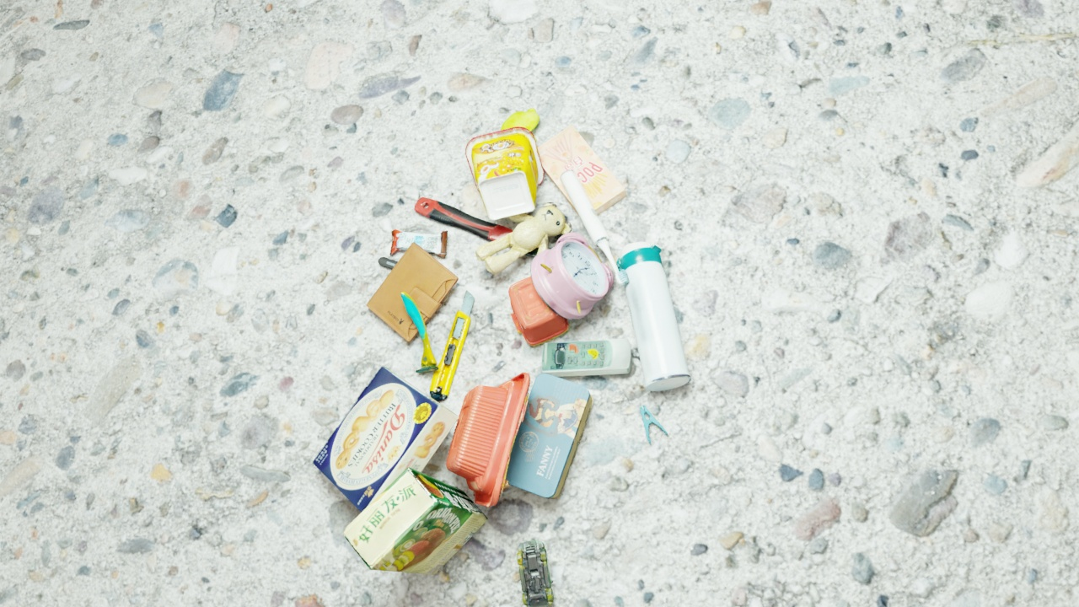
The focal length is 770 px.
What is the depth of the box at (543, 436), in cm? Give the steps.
Opposite edges: (566, 379), (528, 492)
Actual size across the view ~ 17.2 cm
Size in pixels = sqrt((566 - 528)**2 + (492 - 379)**2) = 119 px
Depth = focal length * actual size / size in pixels = 770 * 17.2 / 119 = 111.3 cm
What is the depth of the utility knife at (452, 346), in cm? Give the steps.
Opposite edges: (470, 292), (436, 400)
Actual size across the view ~ 17.8 cm
Size in pixels = sqrt((470 - 436)**2 + (400 - 292)**2) = 113 px
Depth = focal length * actual size / size in pixels = 770 * 17.8 / 113 = 121.3 cm
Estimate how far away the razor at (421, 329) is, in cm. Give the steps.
Opposite edges: (406, 293), (423, 373)
Actual size across the view ~ 12.7 cm
Size in pixels = sqrt((423 - 406)**2 + (373 - 293)**2) = 82 px
Depth = focal length * actual size / size in pixels = 770 * 12.7 / 82 = 119.3 cm
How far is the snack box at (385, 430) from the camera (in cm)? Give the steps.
Opposite edges: (421, 393), (346, 498)
Actual size across the view ~ 18.9 cm
Size in pixels = sqrt((421 - 346)**2 + (498 - 393)**2) = 129 px
Depth = focal length * actual size / size in pixels = 770 * 18.9 / 129 = 112.8 cm
